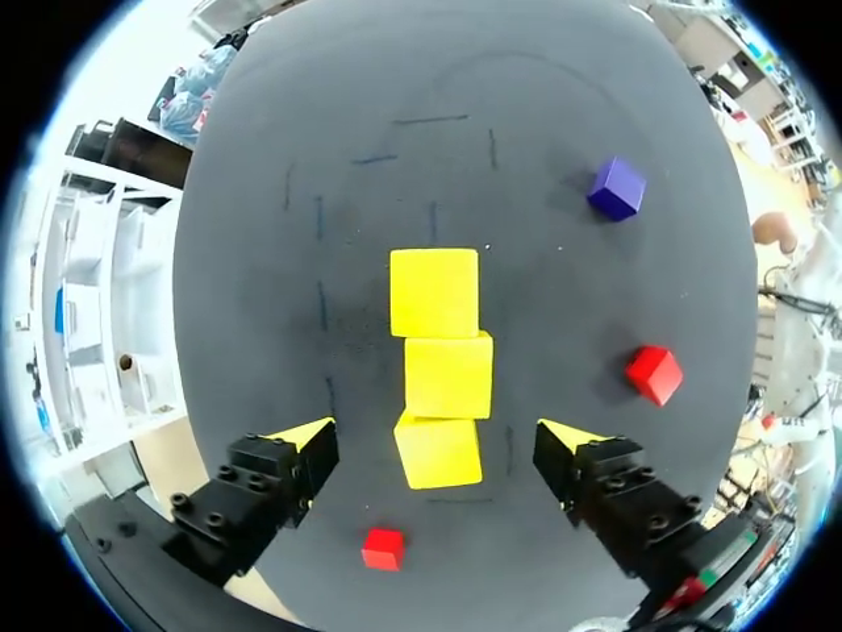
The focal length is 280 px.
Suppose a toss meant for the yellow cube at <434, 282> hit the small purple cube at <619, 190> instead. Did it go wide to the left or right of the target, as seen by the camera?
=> Right.
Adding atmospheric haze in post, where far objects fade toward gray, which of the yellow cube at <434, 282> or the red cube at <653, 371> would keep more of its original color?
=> The yellow cube.
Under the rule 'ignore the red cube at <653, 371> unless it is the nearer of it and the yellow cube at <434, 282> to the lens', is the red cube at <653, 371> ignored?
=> Yes.
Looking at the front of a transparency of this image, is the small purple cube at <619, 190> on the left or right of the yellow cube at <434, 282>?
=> Right.
